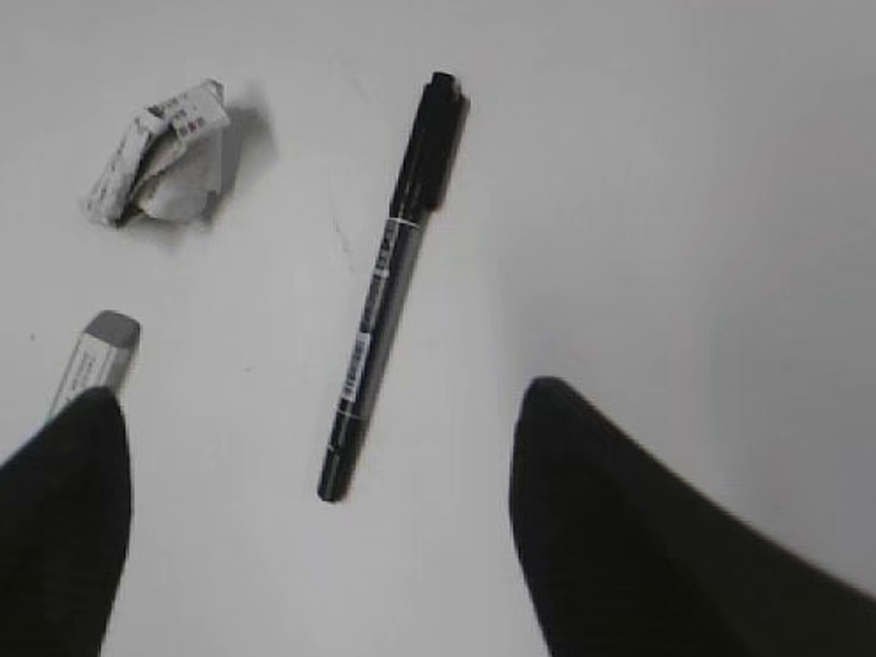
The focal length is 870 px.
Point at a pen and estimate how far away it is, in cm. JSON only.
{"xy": [427, 162], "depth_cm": 27.3}
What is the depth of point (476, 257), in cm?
27.4
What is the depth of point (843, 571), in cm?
23.9
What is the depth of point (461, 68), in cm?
28.4
